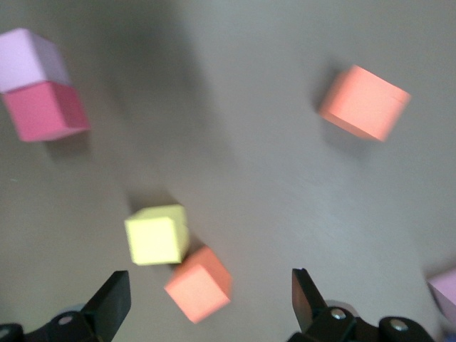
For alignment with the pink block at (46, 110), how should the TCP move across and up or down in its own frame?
left by 0.213 m, up by 0.115 m
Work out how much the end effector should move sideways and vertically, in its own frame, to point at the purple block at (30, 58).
left by 0.228 m, up by 0.176 m
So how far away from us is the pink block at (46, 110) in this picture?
0.338 m
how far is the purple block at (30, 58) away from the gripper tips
0.346 m
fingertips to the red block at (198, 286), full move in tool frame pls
left by 0.028 m, down by 0.112 m, forward by 0.183 m
